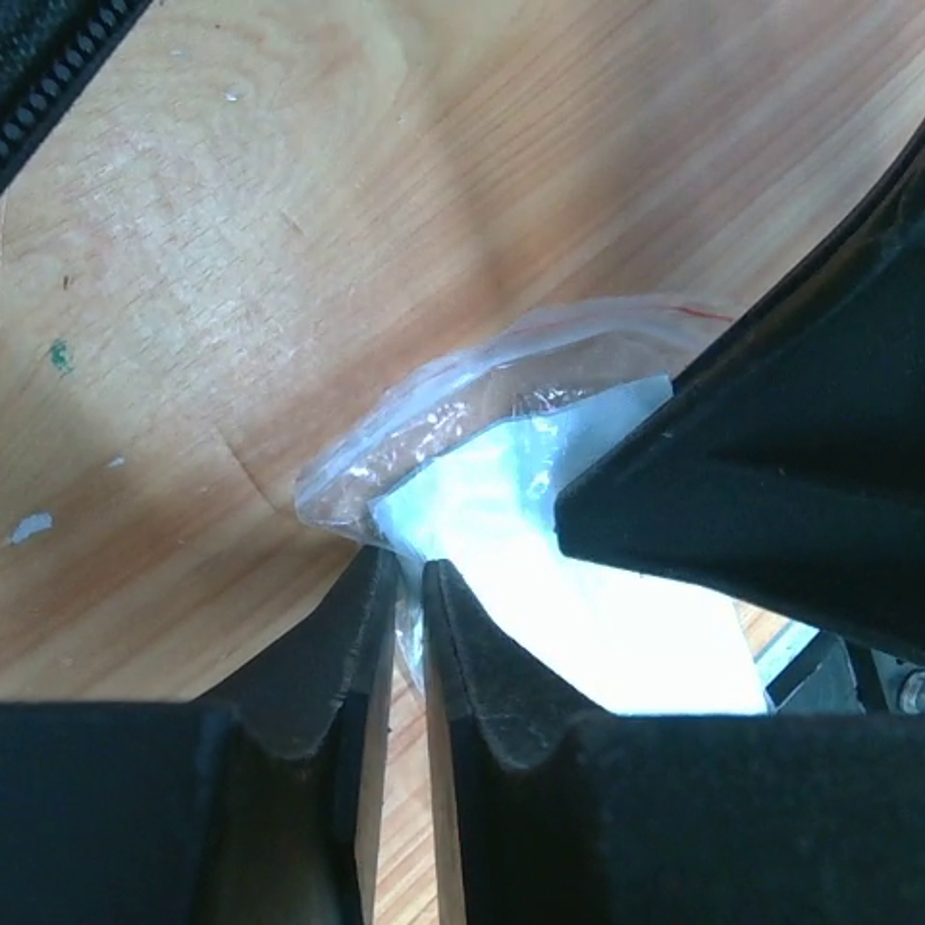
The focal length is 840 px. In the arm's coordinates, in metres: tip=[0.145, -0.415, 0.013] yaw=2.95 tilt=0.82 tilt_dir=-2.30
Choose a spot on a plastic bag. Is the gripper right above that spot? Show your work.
Plastic bag: at (606, 347)
Spot straight below the gripper: (392, 567)
Error right in the image: about 0.044 m
Error up in the image: about 0.040 m
Image right, in the arm's axes = (cos(yaw), sin(yaw)) = (cos(2.95), sin(2.95)) = (-0.982, 0.190)
Image up, in the arm's axes = (-sin(yaw), cos(yaw)) = (-0.190, -0.982)
Move = error right * image right + error up * image up = 0.044 * (-0.982, 0.190) + 0.040 * (-0.190, -0.982) = (-0.051, -0.031) m
Goal = tip + move = (0.145, -0.415) + (-0.051, -0.031) = (0.094, -0.446) m
Length of the move = sqrt((-0.051)^2 + (-0.031)^2) = 0.060 m
Lined up (within 0.02 m)? 0.060 >= 0.02, so no
